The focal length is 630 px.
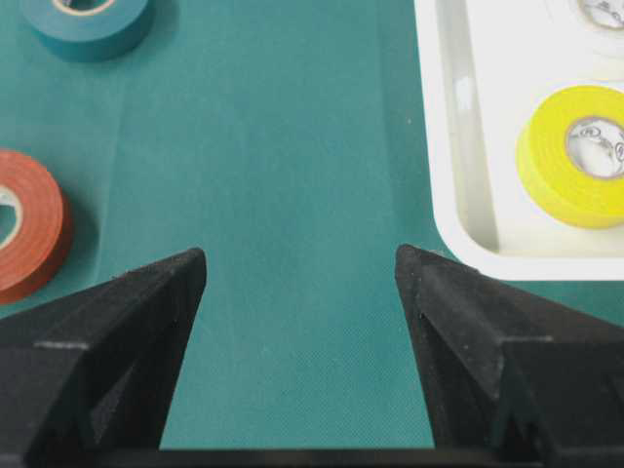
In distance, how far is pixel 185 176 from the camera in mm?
324

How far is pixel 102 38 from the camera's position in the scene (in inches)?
12.91

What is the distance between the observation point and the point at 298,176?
0.33 meters

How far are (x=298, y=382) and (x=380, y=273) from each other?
66 mm

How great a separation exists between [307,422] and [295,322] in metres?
0.05

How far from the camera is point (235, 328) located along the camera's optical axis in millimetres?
298

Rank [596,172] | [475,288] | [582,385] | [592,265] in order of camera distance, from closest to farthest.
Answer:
[582,385]
[475,288]
[592,265]
[596,172]

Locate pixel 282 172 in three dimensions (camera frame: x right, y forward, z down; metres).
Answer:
(-0.014, 0.327, -0.037)

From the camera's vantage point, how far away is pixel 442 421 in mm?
120

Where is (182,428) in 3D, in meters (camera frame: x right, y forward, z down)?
(-0.056, 0.281, 0.082)

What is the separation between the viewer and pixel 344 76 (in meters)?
0.35

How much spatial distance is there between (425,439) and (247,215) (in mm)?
136

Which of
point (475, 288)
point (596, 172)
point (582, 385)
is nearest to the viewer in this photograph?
point (582, 385)

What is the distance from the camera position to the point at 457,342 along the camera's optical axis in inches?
4.20

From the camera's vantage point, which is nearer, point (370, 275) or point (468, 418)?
point (468, 418)

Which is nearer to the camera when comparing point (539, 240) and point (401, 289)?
point (401, 289)

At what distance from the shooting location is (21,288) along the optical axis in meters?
0.28

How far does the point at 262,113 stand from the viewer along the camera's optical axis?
339mm

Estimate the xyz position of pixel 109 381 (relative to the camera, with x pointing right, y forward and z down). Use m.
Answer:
(-0.031, 0.098, 0.021)

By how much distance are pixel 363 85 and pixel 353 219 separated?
0.08m

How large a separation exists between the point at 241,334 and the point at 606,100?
221 millimetres

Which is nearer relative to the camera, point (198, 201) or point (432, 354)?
point (432, 354)

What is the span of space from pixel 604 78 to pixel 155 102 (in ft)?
0.81
